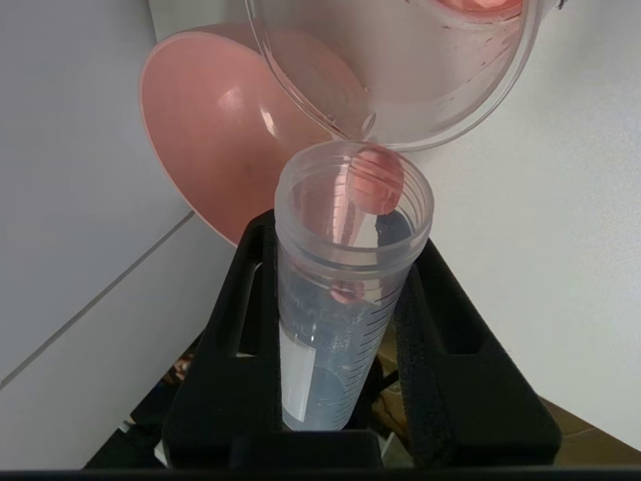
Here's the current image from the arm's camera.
In this image, point (219, 77) is behind point (216, 363) by roughly 6.8 inches.
The z-distance from the camera to point (630, 47) is 7.0 inches.
From the camera's viewpoint, the closer of point (560, 292) and point (380, 313) is point (380, 313).
Of point (439, 292) and point (453, 443), the more remote from the camera is point (439, 292).
Going straight from point (216, 363) to point (380, 313) covers 1.8 inches.
